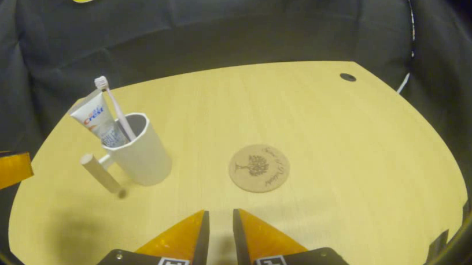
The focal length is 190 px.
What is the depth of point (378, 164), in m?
0.226
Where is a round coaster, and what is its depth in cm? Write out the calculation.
Location: (260, 164)
Endpoints: (228, 168), (288, 168)
Size in the image = 288 - 228 = 60 px
Physical size ≈ 9.1 cm
Depth = focal length · physical size / size in the image = 190 · 9.1 / 60 = 28.8 cm
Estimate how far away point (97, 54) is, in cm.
52.8
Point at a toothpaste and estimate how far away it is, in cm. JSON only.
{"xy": [90, 111], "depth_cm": 16.2}
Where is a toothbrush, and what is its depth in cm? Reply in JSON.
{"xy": [100, 82], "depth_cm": 19.5}
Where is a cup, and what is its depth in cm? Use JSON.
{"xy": [142, 159], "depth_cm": 24.0}
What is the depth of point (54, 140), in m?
0.453
